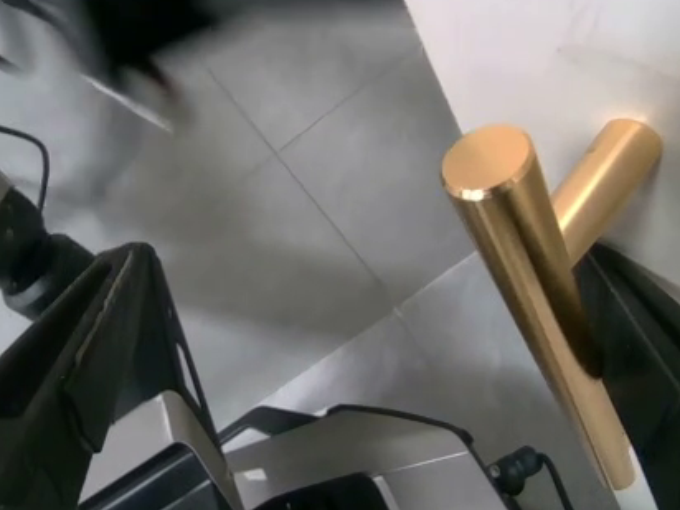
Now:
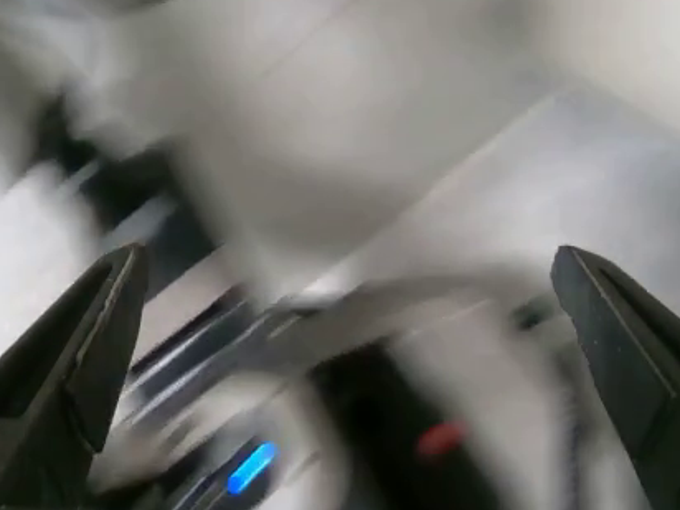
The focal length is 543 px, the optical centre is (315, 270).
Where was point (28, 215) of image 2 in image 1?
out of view
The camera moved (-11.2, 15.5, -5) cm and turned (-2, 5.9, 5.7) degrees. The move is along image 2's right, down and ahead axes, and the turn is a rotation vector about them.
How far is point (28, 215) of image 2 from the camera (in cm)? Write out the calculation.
Match in image 1: out of view, so can't triangulate
Estimated depth ≈ 71.9 cm
